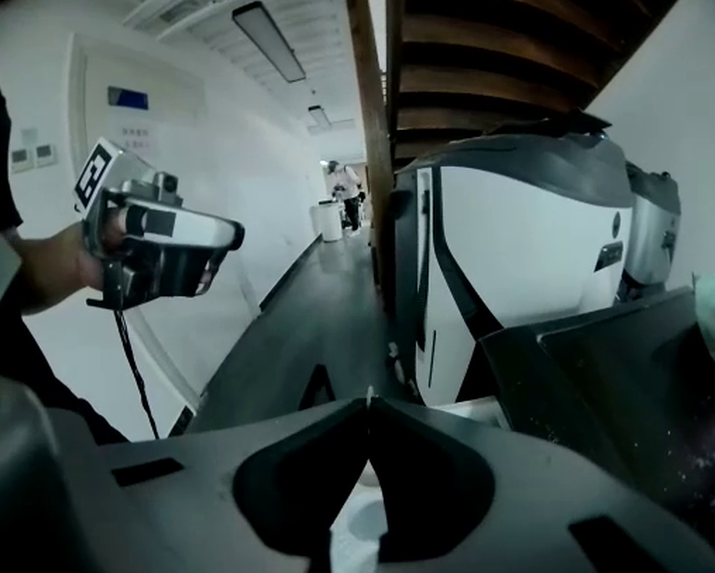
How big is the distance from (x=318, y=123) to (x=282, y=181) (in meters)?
1.71

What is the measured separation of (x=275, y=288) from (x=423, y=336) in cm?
210.7

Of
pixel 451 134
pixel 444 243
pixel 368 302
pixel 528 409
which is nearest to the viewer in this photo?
pixel 528 409

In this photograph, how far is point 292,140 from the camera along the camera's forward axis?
3.09 metres

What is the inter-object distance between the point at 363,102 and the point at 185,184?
1294 millimetres

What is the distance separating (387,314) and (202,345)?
1379 mm

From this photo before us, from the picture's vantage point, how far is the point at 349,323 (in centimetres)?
164.0

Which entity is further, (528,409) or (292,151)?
(292,151)

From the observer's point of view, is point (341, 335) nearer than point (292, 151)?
Yes

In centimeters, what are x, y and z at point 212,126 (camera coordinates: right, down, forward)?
(-122.5, -134.5, 135.9)

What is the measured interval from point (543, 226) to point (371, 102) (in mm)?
1354

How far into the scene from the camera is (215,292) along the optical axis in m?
1.46

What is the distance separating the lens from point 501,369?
5.47 inches

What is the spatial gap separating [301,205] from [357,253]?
1.29m

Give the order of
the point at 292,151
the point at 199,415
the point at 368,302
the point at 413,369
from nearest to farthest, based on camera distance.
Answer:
the point at 413,369
the point at 199,415
the point at 368,302
the point at 292,151

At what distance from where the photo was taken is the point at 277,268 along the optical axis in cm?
248.8

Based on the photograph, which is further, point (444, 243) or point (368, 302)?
point (368, 302)

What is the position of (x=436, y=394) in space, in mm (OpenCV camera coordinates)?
(261, 359, 630)

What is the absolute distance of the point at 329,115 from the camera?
3.36m

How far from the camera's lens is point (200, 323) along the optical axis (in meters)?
1.27

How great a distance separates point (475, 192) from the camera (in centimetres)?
35.1

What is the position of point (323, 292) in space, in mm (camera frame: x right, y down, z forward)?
(-353, 65, 2195)

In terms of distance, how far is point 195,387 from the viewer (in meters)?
1.11
